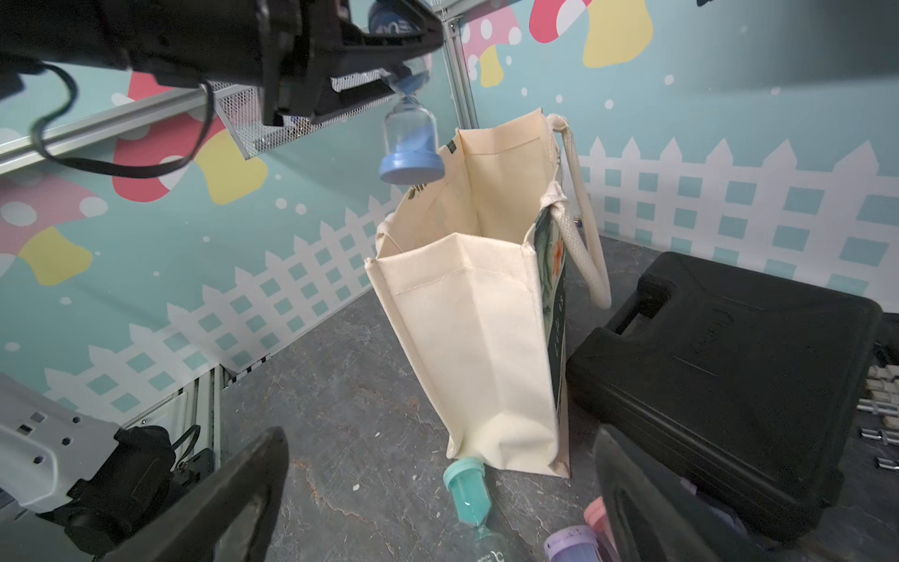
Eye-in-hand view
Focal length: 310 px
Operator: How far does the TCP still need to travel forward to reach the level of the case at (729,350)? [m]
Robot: Looks like 0.157 m.
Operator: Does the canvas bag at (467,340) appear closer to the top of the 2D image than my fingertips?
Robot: Yes.
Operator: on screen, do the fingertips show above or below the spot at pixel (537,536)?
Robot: The fingertips appear above the spot at pixel (537,536) in the picture.
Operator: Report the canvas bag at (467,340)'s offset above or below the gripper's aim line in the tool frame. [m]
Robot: Go 0.080 m down.
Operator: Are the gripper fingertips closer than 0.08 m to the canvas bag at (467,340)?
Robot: no
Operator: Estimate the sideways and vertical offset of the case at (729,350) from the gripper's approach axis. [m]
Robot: You'd move 0.249 m to the right and 0.092 m down.
